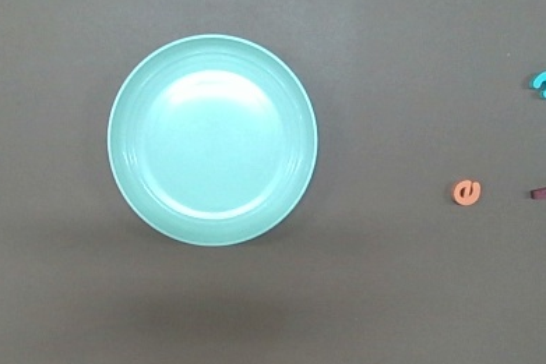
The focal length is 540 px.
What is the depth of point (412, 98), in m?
0.519
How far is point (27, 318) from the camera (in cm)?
57.6
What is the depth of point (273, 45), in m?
0.513
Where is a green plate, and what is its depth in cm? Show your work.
Location: (212, 126)
Edge pixels: (212, 35), (212, 244)
Apparent span = 244 - 35 = 209 px
Actual span ≈ 19.6 cm
Distance from the camera = focal length · actual span / apparent span = 540 · 19.6 / 209 = 50.6 cm
